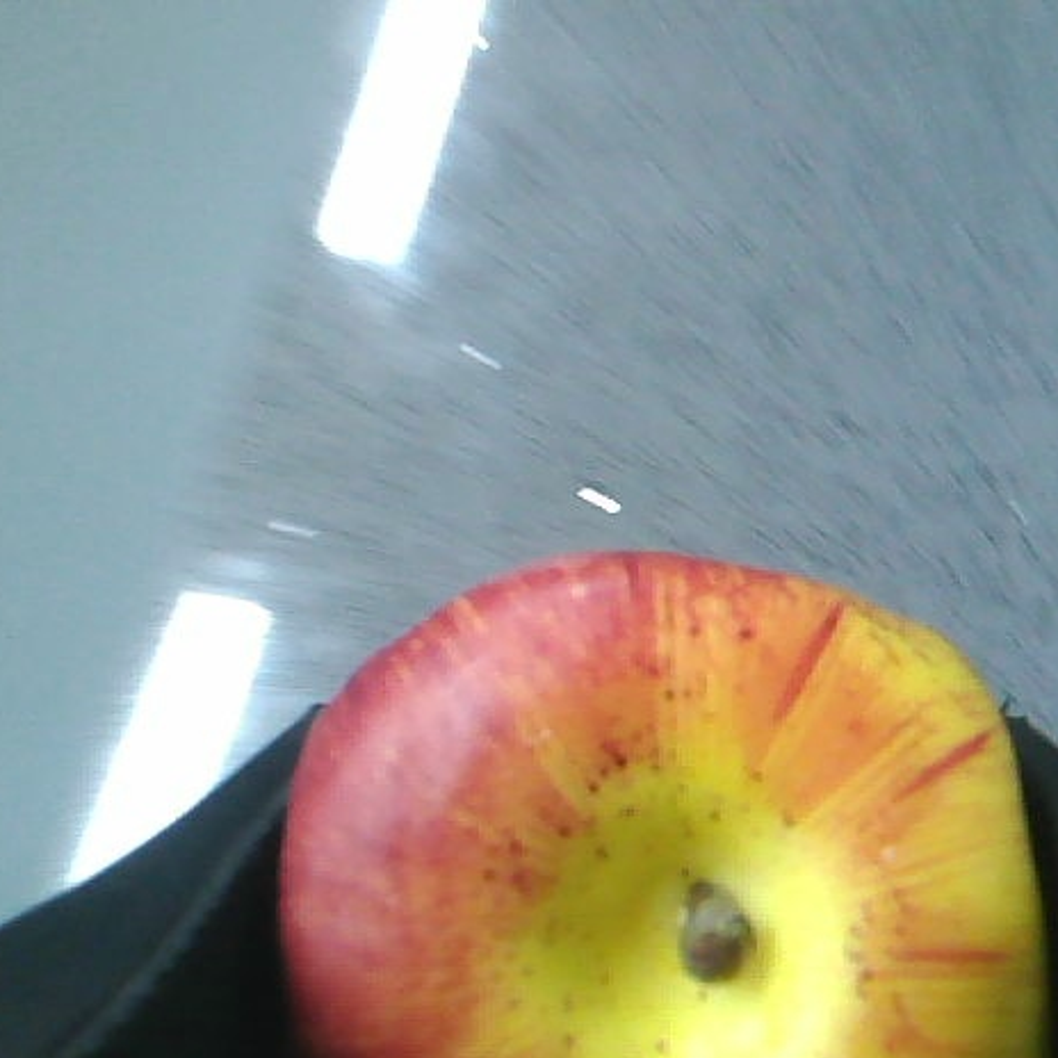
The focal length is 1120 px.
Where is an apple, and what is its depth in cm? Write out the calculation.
Location: (655, 822)
Endpoints: (288, 823), (1024, 823)
Size in the image = 1024 − 288 = 736 px
Actual size ≈ 5.8 cm
Depth = focal length × actual size ÷ size in the image = 1120 × 5.8 ÷ 736 = 8.8 cm
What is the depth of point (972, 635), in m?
0.331
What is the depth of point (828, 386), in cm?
36.7
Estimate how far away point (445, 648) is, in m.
0.089
